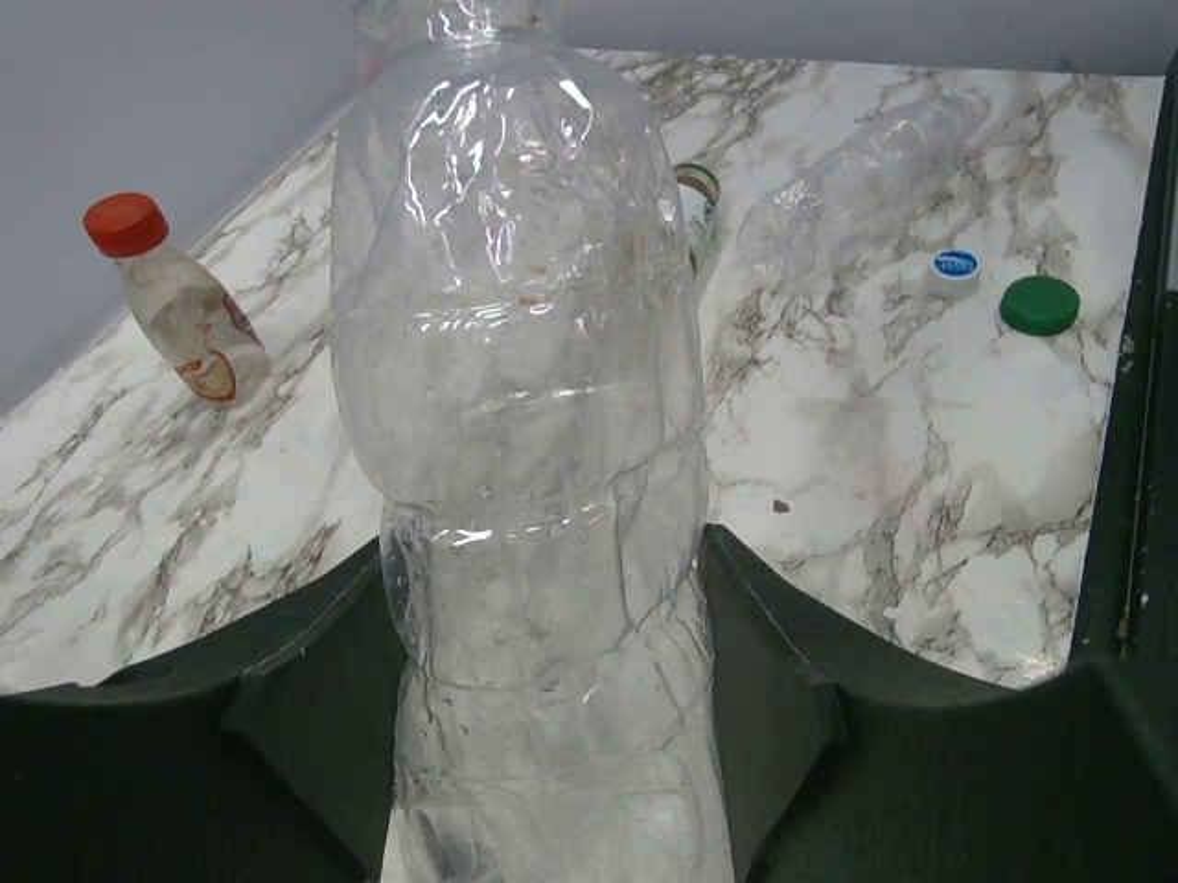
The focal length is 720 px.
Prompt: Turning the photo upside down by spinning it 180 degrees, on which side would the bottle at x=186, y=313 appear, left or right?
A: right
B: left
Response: A

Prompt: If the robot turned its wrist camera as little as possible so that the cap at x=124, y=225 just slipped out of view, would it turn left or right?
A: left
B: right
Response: B

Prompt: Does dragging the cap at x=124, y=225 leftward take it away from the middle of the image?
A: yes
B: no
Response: A

